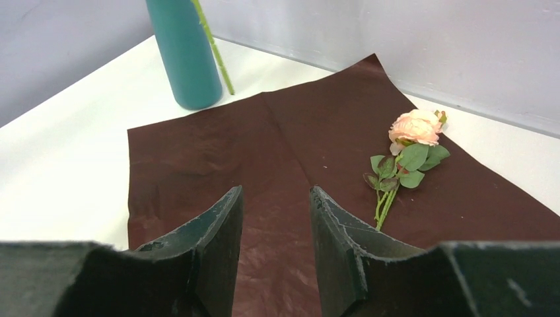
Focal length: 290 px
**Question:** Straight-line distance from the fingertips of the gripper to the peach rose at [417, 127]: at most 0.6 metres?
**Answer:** Yes

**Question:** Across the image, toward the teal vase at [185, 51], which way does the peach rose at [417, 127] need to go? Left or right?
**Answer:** Left

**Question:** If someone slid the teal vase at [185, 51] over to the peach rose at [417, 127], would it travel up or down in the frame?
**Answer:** Down

